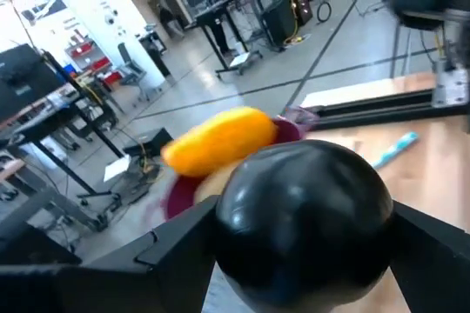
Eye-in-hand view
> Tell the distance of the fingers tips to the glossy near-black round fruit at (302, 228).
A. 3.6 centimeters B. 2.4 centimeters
A
